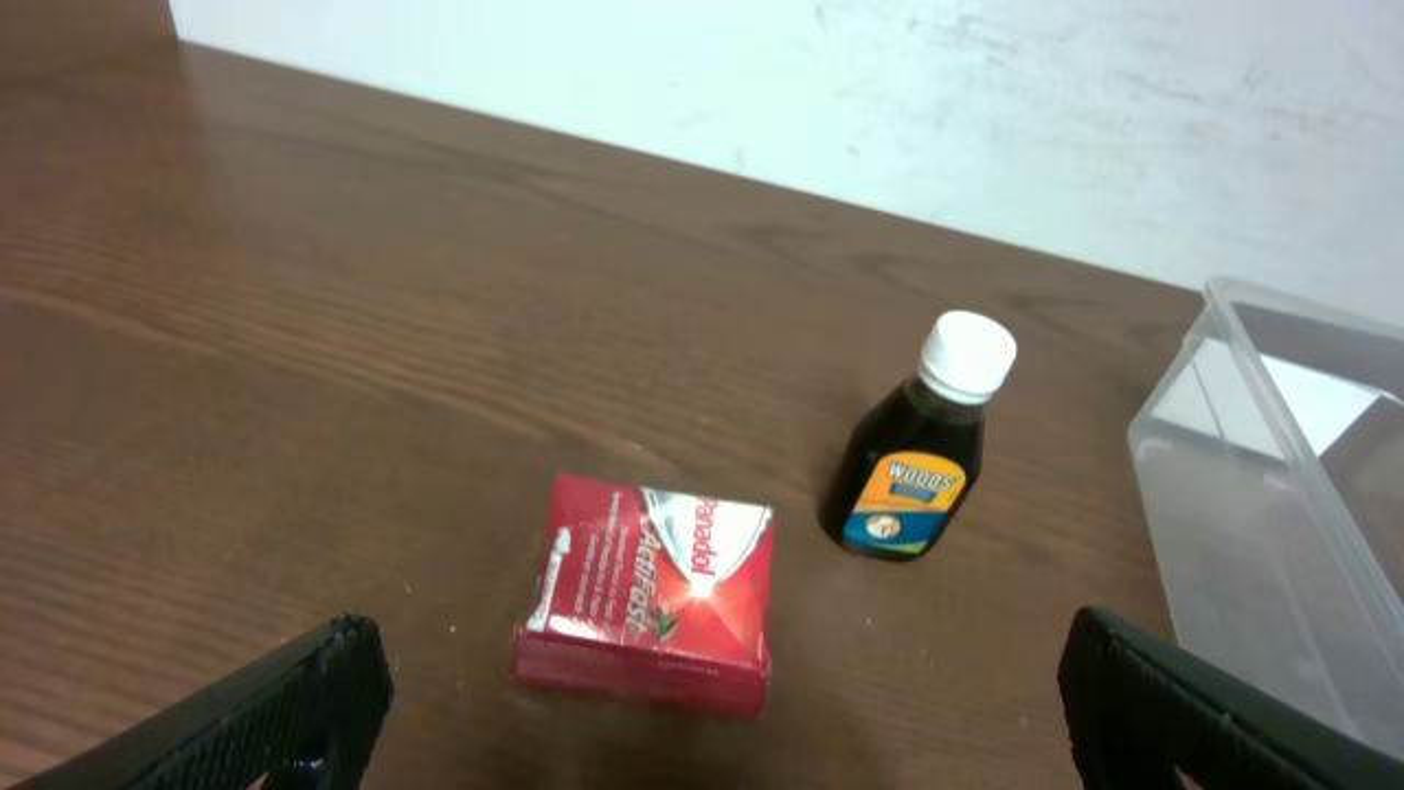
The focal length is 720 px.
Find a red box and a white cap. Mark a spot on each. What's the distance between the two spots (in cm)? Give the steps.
Red box: at (646, 624), depth ≈ 23.2 cm
White cap: at (968, 352), depth ≈ 25.0 cm
Offset across the image ≈ 14.3 cm
Depth offset = 25.0 - 23.2 = 1.8 cm
Distance = sqrt(offset across the image^2 + depth offset^2) = sqrt(14.3^2 + 1.8^2) = 14.4 cm
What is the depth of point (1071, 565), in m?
0.330
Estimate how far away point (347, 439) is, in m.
0.309
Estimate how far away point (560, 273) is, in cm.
43.9
